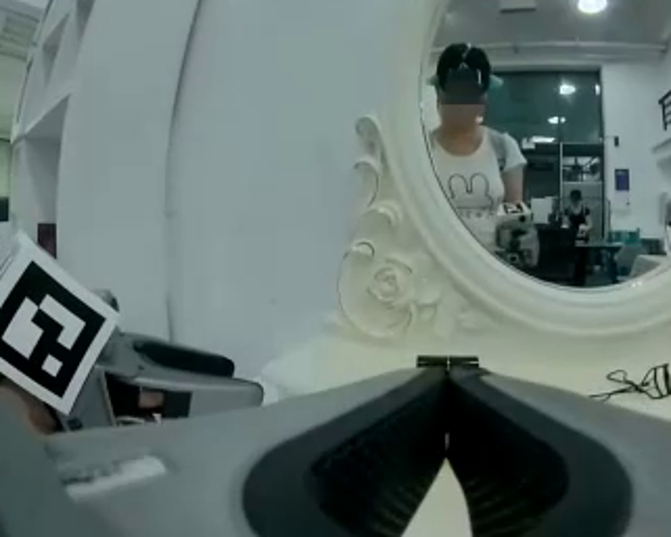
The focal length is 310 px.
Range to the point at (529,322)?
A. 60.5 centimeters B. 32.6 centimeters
B
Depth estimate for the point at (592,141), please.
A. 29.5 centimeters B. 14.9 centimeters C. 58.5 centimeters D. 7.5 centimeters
A
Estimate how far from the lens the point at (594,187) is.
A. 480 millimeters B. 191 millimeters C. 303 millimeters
C
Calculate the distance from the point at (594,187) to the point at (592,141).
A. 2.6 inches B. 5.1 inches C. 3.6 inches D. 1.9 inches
A
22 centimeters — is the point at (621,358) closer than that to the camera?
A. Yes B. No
B
